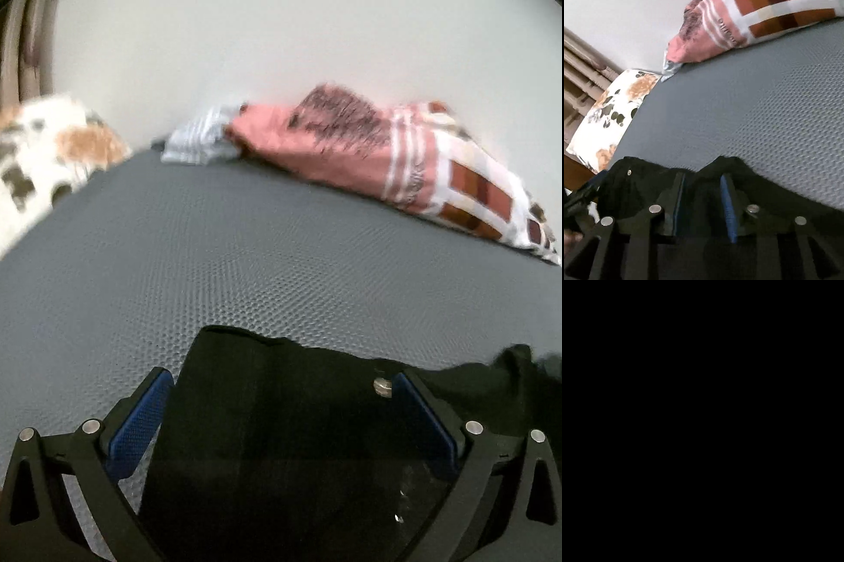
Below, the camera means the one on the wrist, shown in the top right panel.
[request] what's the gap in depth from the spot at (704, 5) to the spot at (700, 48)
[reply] ~8.1 cm
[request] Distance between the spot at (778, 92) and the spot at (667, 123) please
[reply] ~25.7 cm
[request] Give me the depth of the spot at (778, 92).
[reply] ~17.6 cm
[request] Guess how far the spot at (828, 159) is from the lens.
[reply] ~10.3 cm
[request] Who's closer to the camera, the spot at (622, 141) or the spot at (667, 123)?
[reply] the spot at (667, 123)
